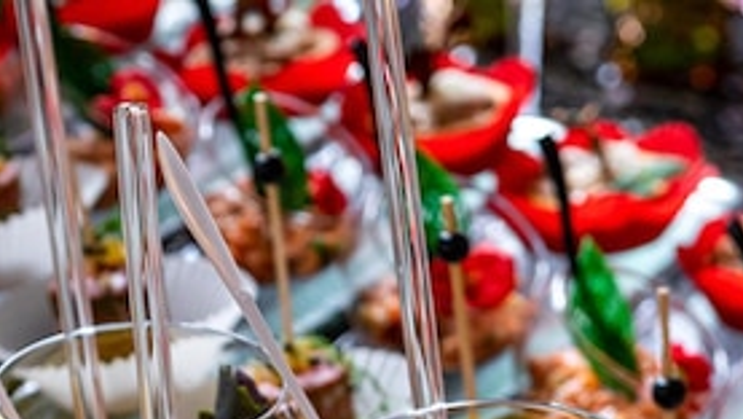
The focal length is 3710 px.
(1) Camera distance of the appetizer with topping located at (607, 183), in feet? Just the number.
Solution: 4.1
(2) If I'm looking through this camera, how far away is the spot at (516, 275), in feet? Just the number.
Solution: 3.9
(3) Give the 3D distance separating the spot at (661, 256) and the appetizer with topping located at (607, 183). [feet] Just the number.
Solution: 0.1
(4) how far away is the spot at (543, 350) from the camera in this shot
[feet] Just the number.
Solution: 3.9
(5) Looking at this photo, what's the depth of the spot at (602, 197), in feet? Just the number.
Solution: 4.1
